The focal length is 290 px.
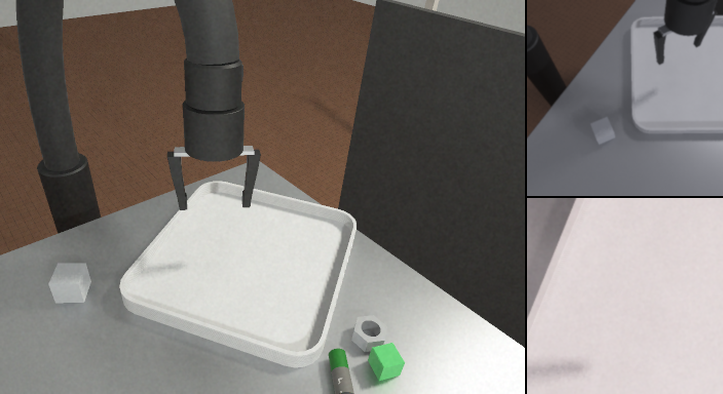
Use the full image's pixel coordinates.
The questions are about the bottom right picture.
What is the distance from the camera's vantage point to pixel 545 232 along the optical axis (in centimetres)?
24.6

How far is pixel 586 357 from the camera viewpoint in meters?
0.259

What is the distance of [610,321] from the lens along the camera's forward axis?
251mm

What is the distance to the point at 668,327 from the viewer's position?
24.7 cm

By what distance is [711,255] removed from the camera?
23.2cm

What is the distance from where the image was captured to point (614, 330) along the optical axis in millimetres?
252

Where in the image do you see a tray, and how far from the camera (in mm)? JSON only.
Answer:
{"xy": [711, 315], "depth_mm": 241}

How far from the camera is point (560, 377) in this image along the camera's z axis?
26.5cm
